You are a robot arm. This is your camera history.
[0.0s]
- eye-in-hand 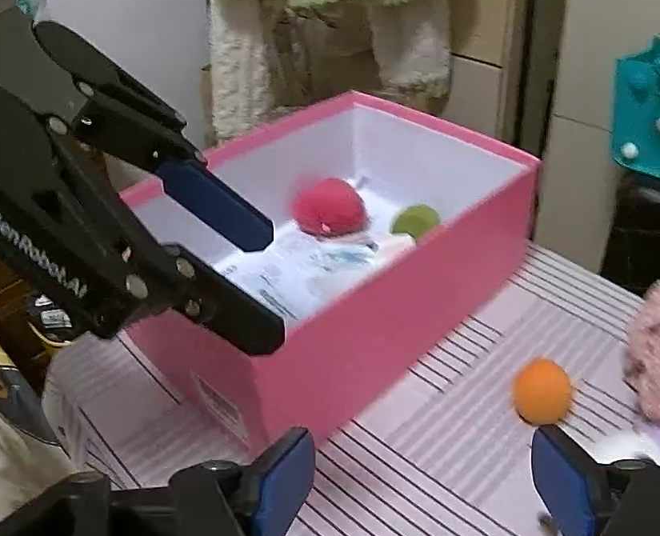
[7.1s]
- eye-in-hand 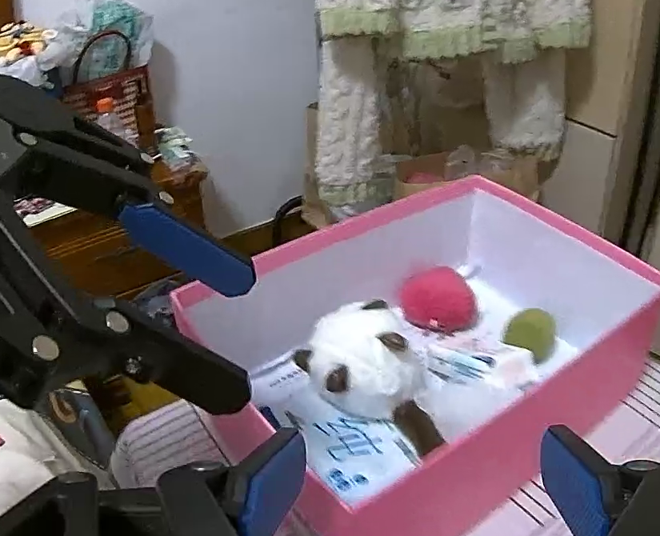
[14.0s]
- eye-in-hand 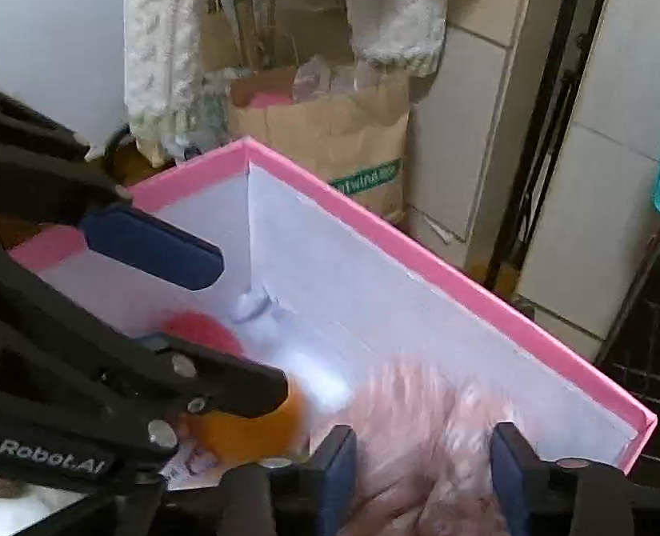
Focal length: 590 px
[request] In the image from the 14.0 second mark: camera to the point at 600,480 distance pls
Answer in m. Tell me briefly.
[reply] Estimated at 0.086 m.
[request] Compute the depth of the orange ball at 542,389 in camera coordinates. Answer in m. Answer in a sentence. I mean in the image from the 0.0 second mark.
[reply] The depth is 0.356 m.
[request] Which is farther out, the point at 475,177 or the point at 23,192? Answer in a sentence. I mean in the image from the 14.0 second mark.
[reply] The point at 475,177 is further.
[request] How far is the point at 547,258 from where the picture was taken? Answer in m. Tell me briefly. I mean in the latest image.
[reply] Roughly 1.010 m.
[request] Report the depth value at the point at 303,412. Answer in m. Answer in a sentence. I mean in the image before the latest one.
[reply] It's 0.415 m away.
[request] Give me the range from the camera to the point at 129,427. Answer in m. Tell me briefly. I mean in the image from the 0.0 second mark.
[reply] Roughly 0.389 m from the viewpoint.
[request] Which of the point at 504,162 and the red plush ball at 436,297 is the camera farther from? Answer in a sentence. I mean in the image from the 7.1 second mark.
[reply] The point at 504,162 sits farther back.
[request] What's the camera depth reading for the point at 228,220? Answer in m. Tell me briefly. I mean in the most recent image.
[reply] About 0.278 m from the camera.
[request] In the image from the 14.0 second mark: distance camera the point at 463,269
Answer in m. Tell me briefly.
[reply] Somewhere near 1.320 m.
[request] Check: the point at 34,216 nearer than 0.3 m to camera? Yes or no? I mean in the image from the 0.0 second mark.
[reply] yes
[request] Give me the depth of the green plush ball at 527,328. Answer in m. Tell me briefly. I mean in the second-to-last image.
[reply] 0.451 m.
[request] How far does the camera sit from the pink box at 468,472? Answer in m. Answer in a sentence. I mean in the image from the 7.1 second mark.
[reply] I'd say 0.294 m.
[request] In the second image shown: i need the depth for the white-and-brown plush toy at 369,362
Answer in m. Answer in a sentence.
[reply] The white-and-brown plush toy at 369,362 sits about 0.378 m away.
